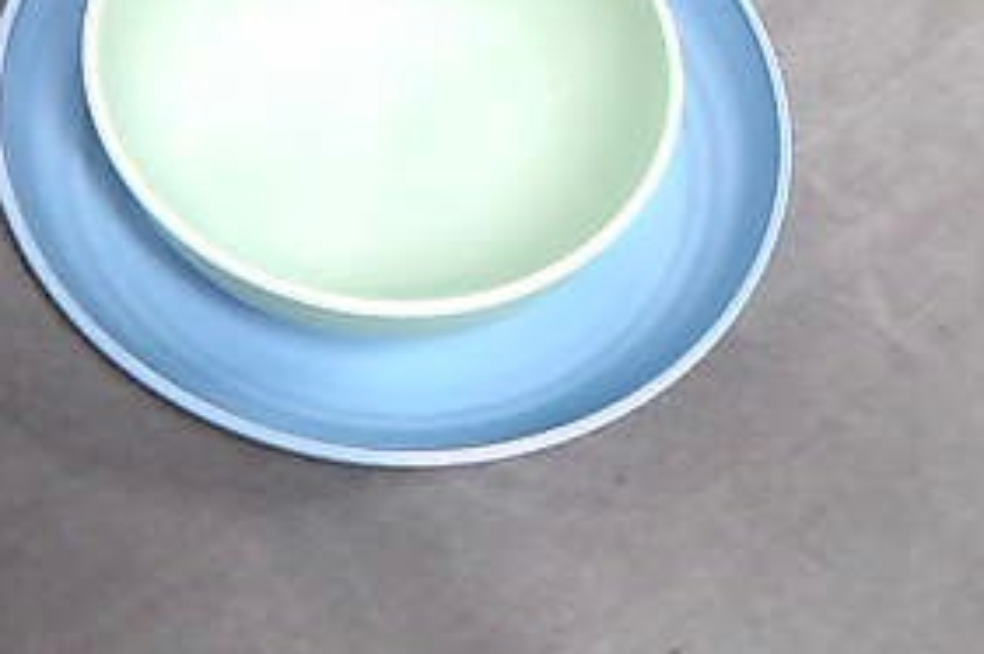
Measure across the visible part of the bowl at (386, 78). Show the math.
Physical size: about 14.4 cm
Opposite edges: (85, 73), (681, 73)
Size in pixels = 681 - 85 = 596 px
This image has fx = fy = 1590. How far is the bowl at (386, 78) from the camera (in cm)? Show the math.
Depth = focal length * physical size / size in pixels = 1590 * 14.4 / 596 = 38.4 cm
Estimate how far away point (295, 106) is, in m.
0.415
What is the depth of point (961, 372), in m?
0.419
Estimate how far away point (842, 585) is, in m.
0.385
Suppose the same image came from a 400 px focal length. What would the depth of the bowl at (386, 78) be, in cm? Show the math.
Depth = focal length * physical size / size in pixels = 400 * 14.4 / 596 = 9.7 cm
